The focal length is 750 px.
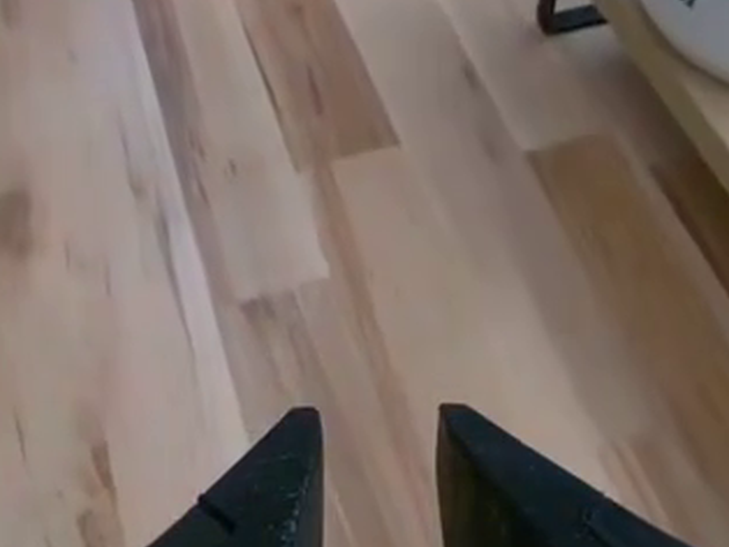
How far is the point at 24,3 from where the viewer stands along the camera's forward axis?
335 millimetres

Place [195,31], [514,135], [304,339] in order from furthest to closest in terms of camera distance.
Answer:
[195,31], [514,135], [304,339]

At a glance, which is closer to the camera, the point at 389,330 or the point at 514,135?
the point at 389,330

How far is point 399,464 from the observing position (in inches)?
9.30

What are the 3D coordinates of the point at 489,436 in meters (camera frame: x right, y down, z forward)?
(0.015, 0.020, 0.094)

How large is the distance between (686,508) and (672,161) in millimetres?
136

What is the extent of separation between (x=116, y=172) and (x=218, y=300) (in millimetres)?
72

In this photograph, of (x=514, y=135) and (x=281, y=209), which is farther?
(x=514, y=135)

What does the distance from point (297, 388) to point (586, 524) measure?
0.603 ft

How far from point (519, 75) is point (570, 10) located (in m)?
0.039

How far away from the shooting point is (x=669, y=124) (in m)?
0.312

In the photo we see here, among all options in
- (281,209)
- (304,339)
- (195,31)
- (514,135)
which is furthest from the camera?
(195,31)

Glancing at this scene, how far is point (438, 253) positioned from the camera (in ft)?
0.908

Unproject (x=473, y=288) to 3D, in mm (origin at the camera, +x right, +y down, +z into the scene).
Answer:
(38, 6, 270)

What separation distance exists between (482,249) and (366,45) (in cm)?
11.1

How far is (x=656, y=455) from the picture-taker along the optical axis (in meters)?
0.242

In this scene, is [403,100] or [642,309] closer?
[642,309]

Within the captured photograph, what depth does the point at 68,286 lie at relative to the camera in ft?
0.864

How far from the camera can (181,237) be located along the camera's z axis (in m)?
0.276

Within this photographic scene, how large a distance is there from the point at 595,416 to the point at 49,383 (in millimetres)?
182

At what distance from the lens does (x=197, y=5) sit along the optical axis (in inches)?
13.32

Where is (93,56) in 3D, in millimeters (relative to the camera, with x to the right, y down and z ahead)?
(-118, -94, 321)

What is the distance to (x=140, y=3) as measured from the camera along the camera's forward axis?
33.8 cm
